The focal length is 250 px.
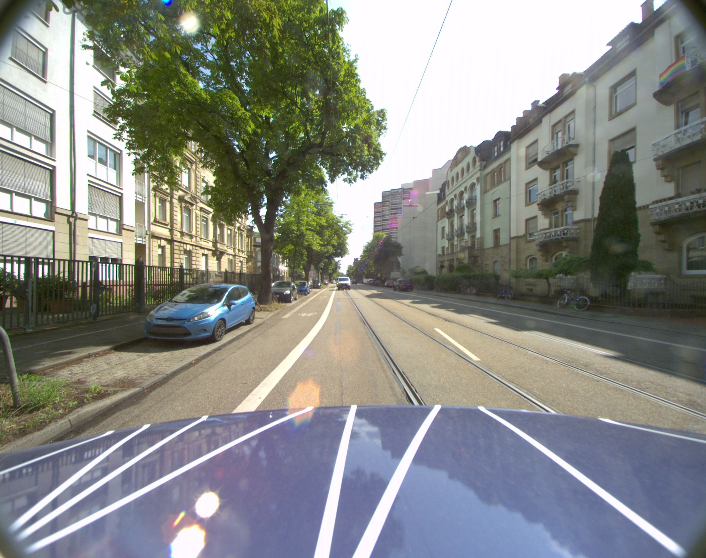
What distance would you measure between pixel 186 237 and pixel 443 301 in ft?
75.1

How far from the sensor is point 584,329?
8.35 metres

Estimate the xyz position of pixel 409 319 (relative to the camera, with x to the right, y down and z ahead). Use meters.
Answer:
(2.21, 1.53, 9.98)

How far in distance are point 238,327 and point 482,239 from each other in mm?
30881

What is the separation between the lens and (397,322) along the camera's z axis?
9.32 metres

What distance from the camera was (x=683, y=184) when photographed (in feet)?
42.3

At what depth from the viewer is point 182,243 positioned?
2173 cm

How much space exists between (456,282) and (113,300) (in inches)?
1048

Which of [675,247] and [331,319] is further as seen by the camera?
[675,247]

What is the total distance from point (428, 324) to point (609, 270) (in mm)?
9619

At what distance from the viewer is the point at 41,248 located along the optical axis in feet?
38.1

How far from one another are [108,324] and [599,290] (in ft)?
66.7

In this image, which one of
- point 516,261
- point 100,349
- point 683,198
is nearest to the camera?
point 100,349

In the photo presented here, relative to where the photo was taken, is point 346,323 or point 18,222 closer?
point 346,323

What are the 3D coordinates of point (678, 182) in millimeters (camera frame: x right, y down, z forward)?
(17065, -5206, 13044)

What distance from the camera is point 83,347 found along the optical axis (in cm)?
570

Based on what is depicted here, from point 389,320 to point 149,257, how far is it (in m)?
18.6

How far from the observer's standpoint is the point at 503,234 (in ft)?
89.6

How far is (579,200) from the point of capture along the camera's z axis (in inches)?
721

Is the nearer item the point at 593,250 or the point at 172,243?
the point at 593,250

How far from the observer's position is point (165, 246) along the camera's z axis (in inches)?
781

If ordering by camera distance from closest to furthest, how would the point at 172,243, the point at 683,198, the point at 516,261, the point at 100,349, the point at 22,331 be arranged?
the point at 100,349 → the point at 22,331 → the point at 683,198 → the point at 172,243 → the point at 516,261

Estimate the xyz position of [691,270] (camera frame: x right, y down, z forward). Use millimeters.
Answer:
(17563, -604, 12910)
